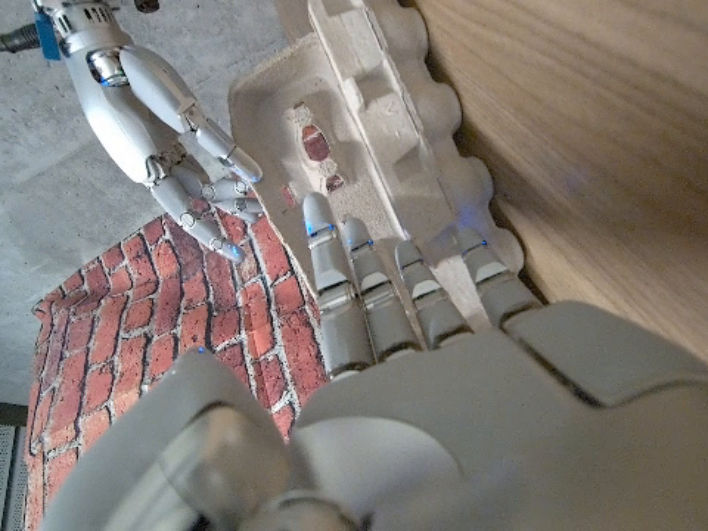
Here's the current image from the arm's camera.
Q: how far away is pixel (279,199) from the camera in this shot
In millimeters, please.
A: 319 mm
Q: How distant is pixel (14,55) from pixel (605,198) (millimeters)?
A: 978 mm
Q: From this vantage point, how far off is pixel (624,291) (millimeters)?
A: 150 mm
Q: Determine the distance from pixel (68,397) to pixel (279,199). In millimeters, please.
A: 691 mm
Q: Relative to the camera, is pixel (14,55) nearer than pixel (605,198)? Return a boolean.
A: false
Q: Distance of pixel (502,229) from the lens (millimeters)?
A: 214 mm
